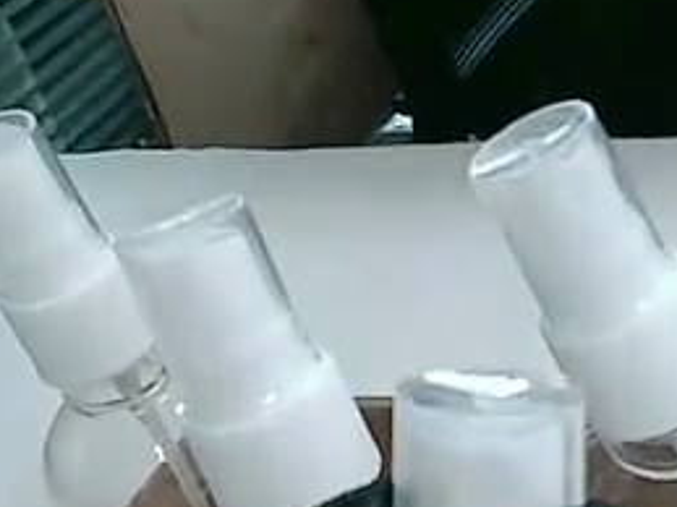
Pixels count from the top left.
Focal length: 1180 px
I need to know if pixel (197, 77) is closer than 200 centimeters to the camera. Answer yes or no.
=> yes
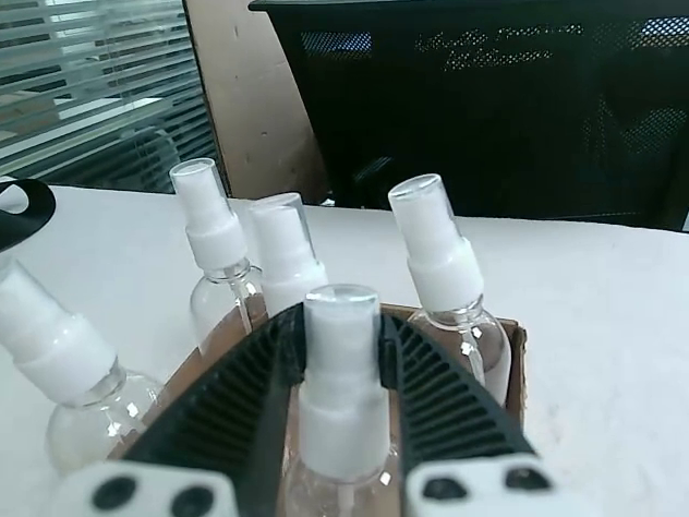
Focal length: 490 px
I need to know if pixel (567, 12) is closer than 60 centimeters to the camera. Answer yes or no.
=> yes
